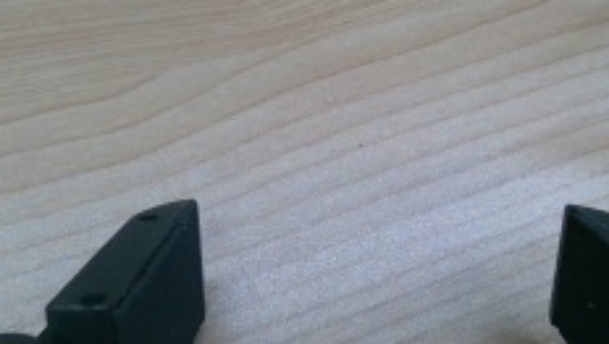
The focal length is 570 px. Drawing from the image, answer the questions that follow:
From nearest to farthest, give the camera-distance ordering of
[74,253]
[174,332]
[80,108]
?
[174,332], [74,253], [80,108]

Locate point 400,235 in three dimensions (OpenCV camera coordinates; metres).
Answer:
(0.021, 0.014, 0.122)

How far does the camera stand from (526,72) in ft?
0.49

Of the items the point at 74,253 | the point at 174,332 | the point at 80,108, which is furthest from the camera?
the point at 80,108

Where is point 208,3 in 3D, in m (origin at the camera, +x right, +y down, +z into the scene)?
(-0.026, -0.045, 0.158)

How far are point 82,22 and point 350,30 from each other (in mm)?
70

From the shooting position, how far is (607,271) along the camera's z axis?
7.5 cm

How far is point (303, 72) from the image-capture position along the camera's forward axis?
14.6 centimetres

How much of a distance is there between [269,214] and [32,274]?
0.160ft

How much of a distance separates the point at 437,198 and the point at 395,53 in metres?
0.04

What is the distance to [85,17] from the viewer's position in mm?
153

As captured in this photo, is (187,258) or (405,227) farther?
(405,227)

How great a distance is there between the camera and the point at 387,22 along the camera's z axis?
0.16 meters

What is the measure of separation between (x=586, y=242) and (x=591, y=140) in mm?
68

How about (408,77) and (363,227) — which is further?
(408,77)

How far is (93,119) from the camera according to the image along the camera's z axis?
0.443 ft

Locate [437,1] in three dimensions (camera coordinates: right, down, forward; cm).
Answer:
(3.8, -4.8, 16.3)

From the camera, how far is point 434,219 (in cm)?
12.5

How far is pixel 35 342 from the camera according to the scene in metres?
0.07

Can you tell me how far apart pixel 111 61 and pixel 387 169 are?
73 mm

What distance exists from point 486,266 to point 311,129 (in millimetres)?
51

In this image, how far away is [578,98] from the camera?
0.15 metres

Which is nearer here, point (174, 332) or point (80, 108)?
point (174, 332)
